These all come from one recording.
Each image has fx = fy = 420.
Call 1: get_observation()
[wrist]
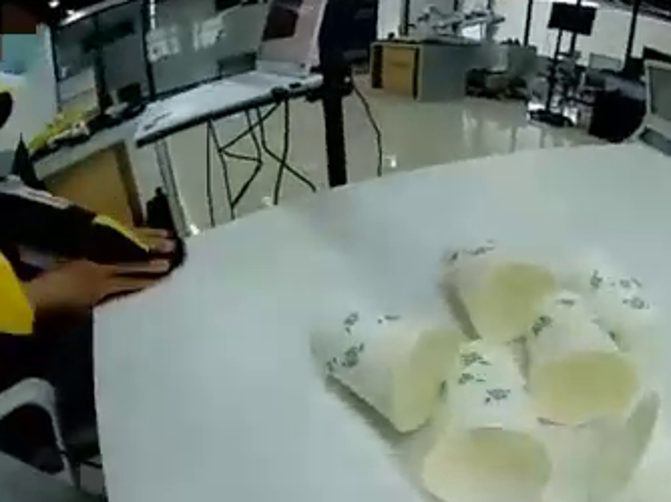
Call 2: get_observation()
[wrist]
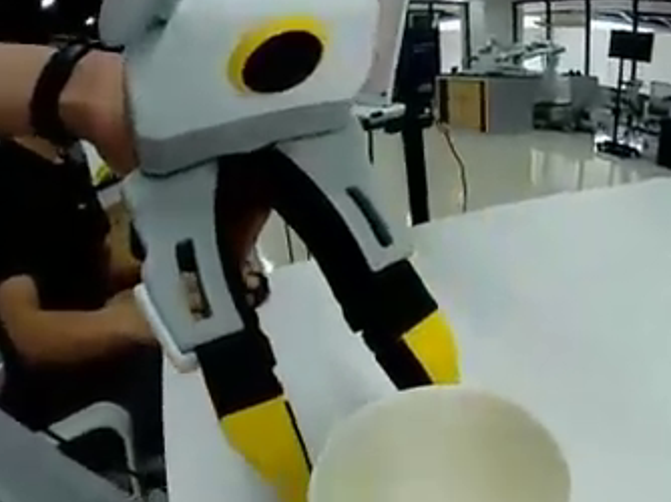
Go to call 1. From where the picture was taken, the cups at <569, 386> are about twenty-three centimetres away.
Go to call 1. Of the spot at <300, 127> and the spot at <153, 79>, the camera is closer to the spot at <300, 127>.
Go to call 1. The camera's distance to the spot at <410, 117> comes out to four hundred three centimetres.
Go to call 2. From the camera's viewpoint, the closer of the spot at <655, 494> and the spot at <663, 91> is the spot at <655, 494>.
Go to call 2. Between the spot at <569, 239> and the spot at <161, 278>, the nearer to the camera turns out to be the spot at <161, 278>.
